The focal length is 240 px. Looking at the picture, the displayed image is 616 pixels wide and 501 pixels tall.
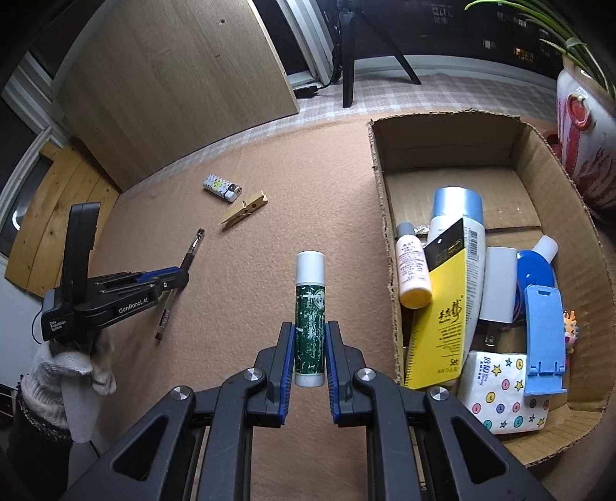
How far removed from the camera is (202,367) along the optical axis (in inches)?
8.25

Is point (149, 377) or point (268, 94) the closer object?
point (149, 377)

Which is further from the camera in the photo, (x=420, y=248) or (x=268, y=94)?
(x=268, y=94)

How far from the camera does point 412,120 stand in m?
0.16

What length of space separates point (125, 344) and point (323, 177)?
36.7cm

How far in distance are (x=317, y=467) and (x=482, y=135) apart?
1.076 feet

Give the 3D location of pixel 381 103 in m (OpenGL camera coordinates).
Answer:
(0.109, 0.245, -0.282)

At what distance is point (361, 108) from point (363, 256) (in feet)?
0.81

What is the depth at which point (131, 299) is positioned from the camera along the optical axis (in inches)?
6.31

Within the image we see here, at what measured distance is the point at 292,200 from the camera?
25.1 cm

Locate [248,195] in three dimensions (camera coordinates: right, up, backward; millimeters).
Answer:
(-76, 90, -280)

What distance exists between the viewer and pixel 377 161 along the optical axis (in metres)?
0.15

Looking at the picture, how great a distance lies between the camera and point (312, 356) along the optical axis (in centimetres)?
10.7

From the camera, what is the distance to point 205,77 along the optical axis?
0.27m

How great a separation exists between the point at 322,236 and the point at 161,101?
0.42m

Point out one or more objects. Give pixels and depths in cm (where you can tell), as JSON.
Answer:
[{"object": "blue stand", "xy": [543, 339]}, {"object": "tissue pack", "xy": [501, 389]}, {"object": "small pink bottle", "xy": [412, 270], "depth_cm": 13.8}, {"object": "green lip balm tube", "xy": [310, 320], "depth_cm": 11.1}]

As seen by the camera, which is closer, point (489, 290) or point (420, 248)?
point (489, 290)

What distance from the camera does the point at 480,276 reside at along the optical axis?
0.13m
